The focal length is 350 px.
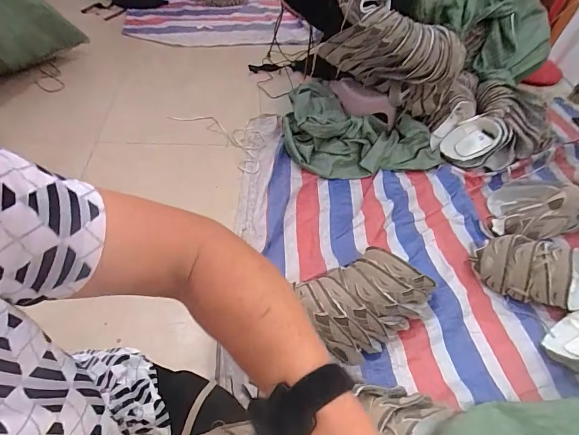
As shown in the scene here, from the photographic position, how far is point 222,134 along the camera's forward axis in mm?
1396

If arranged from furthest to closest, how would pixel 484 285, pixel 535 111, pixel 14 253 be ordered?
pixel 535 111 → pixel 484 285 → pixel 14 253

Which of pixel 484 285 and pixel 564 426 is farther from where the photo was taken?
pixel 484 285

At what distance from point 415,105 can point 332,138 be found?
36.7 centimetres

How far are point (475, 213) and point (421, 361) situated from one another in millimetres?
582

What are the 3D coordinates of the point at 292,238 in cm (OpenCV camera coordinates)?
(0.8, 6.6, 111.7)

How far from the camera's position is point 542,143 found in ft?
4.717

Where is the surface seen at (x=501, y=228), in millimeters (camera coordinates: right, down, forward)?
(665, 33, 1118)

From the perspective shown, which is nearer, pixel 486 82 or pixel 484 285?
pixel 484 285

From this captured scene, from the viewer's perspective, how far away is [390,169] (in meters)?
1.326

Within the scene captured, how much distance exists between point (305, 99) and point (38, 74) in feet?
3.787

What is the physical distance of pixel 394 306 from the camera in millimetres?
822

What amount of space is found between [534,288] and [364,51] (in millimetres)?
845

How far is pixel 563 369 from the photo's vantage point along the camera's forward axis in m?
0.872

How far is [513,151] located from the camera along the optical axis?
4.454ft

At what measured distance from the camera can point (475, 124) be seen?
140.7 centimetres

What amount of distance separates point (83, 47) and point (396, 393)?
173.8cm

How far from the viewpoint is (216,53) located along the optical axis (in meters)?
1.764

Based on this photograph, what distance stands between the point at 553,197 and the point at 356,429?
1.129m

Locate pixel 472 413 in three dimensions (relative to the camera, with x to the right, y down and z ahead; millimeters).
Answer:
(394, 422, 769)

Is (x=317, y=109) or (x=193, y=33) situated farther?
(x=193, y=33)

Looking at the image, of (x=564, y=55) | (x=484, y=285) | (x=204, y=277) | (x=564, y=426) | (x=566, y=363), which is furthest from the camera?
(x=564, y=55)

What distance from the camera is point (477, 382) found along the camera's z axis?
0.838 meters
